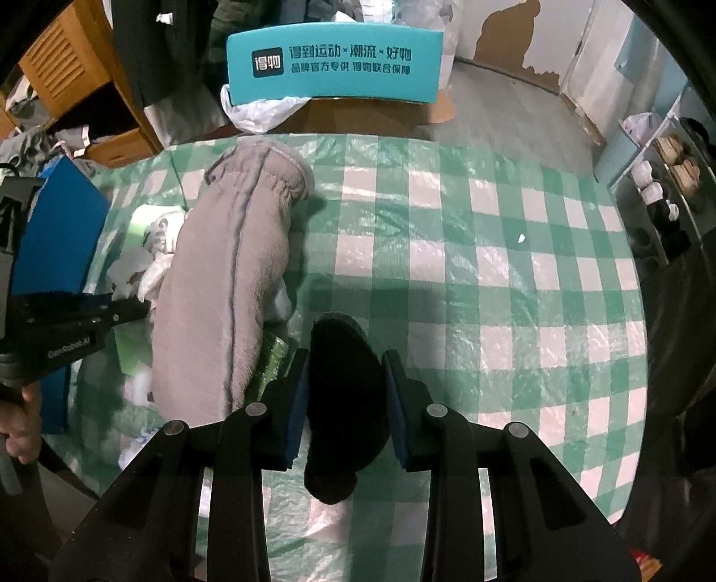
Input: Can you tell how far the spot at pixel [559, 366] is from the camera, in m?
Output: 0.179
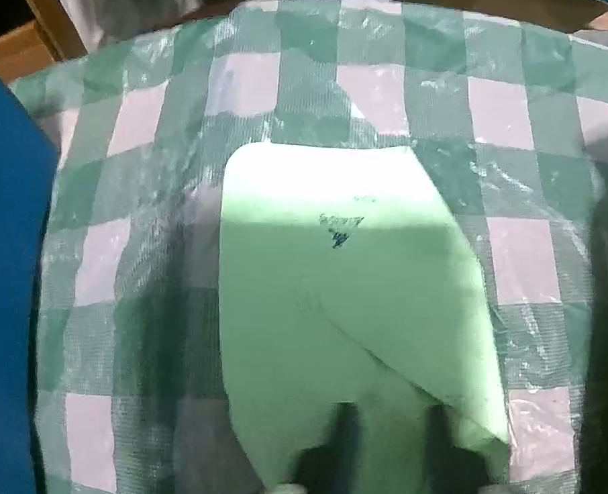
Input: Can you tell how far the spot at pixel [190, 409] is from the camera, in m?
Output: 0.116
